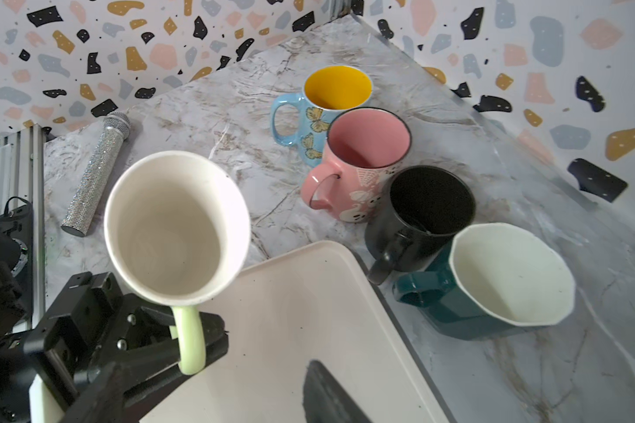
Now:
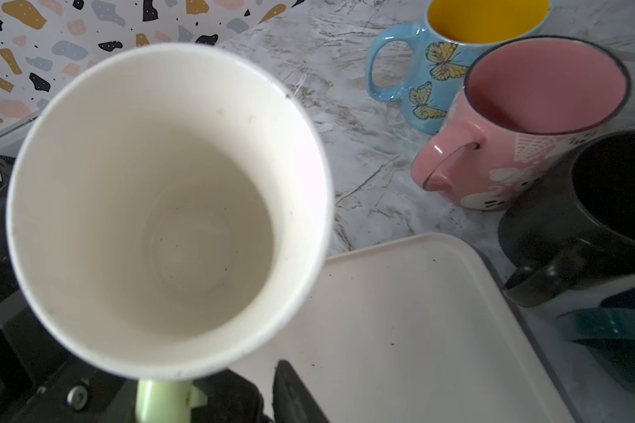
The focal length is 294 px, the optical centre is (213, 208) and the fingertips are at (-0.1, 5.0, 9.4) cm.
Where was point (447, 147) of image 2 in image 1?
[320, 177]
